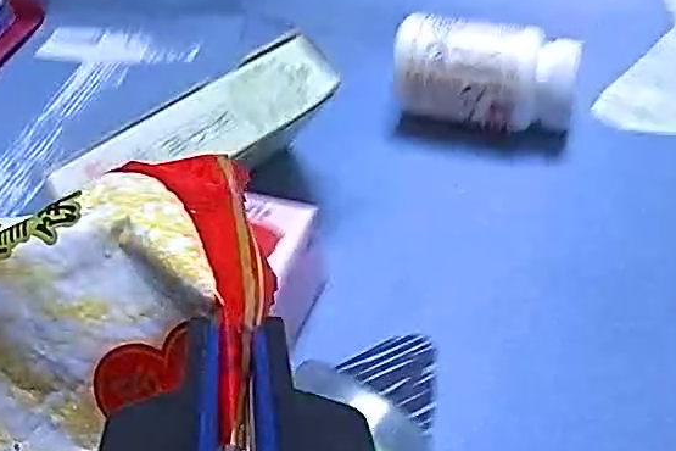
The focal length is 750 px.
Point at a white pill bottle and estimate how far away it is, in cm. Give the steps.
Pixel: (464, 72)
Edge pixels: (478, 127), (490, 24)
Size in the image = sqrt((490 - 478)^2 + (127 - 24)^2) = 104 px
True size: about 4.7 cm
Distance = focal length * true size / size in the image = 750 * 4.7 / 104 = 33.9 cm
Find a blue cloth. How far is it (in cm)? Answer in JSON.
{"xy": [653, 363], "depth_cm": 22.7}
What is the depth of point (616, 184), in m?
0.29
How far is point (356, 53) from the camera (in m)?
0.40
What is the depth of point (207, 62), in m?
0.42
